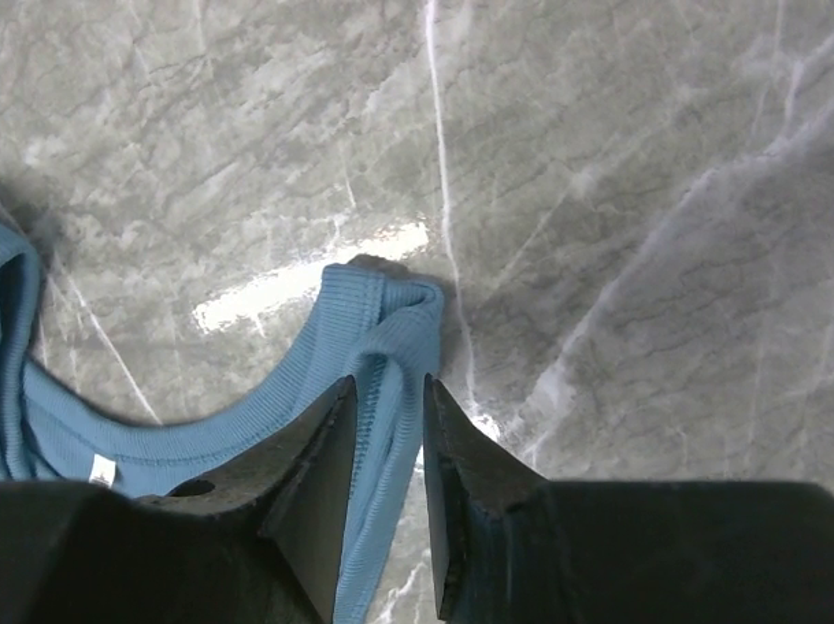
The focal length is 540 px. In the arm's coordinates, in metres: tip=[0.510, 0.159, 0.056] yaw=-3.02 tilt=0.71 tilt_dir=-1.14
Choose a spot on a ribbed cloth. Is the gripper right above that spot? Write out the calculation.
Ribbed cloth: at (26, 427)
Where the gripper would land: (406, 371)
Gap right in the picture ≈ -0.175 m
Gap up in the picture ≈ -0.042 m
Picture right, in the arm's axes = (cos(yaw), sin(yaw)) = (cos(-3.02), sin(-3.02)) = (-0.993, -0.121)
Picture up, in the arm's axes = (-sin(yaw), cos(yaw)) = (0.121, -0.993)
Move = gap right · picture right + gap up · picture up = -0.175 · (-0.993, -0.121) + (-0.042) · (0.121, -0.993) = (0.169, 0.063) m
Target = tip + move = (0.510, 0.159) + (0.169, 0.063) = (0.679, 0.222) m
Distance to move = √(0.169² + 0.063²) = 0.180 m
Lined up (within 0.02 m)? 0.180 ≥ 0.02, so no
